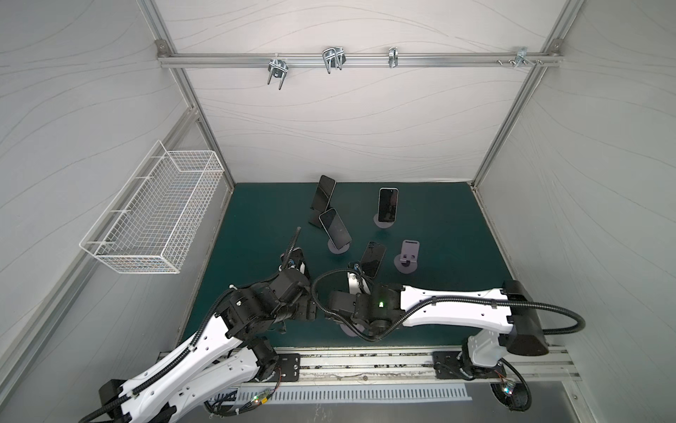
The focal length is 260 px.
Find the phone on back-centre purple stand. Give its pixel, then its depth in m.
(330, 219), 0.948 m
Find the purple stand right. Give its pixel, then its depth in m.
(406, 262), 0.919 m
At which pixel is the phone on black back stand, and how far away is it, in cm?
(323, 189), 138.7 cm
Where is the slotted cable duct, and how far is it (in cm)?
(363, 391), 72.0 cm
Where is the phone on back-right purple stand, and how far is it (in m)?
(387, 211), 1.037 m
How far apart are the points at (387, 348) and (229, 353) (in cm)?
50.7
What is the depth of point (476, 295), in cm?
45.3
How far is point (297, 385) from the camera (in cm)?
72.6
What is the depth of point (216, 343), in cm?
44.1
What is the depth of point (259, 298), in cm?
53.4
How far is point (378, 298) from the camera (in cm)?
50.3
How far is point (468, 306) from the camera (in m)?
0.442
